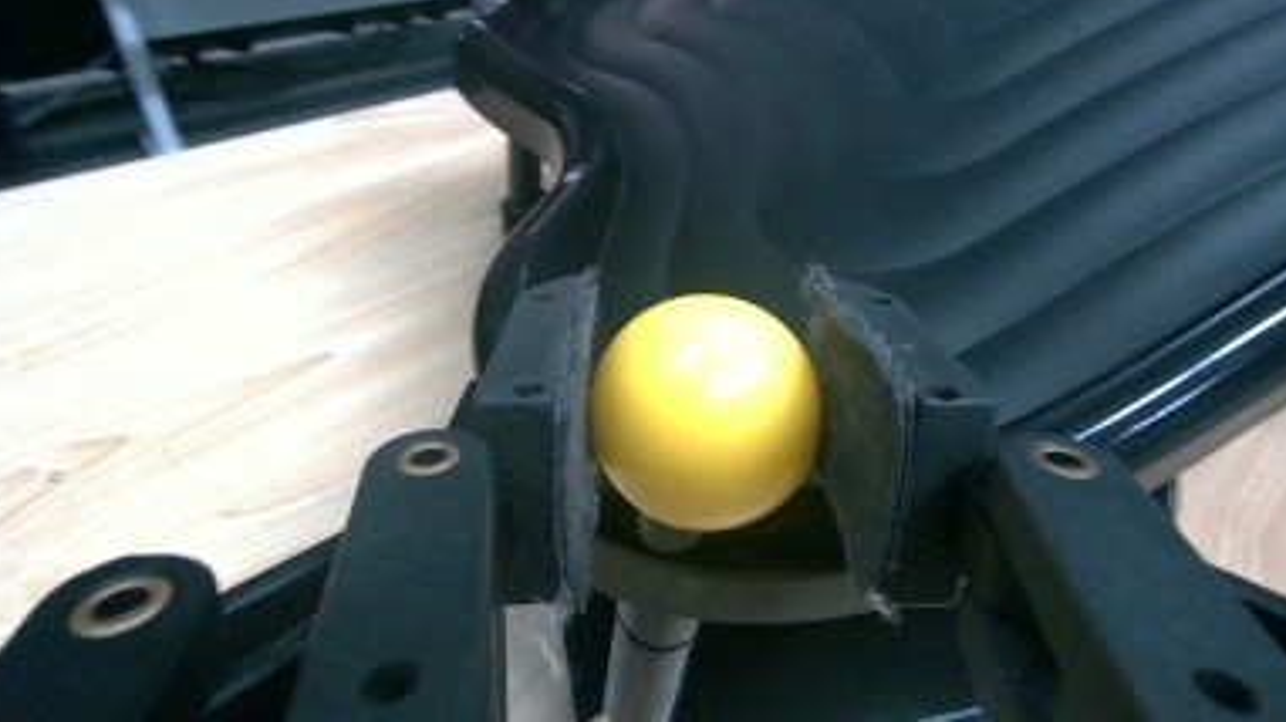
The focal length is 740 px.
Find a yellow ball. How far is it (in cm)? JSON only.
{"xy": [707, 399], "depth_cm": 8.0}
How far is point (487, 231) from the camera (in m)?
0.35
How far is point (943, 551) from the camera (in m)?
0.07
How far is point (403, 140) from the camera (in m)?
0.42
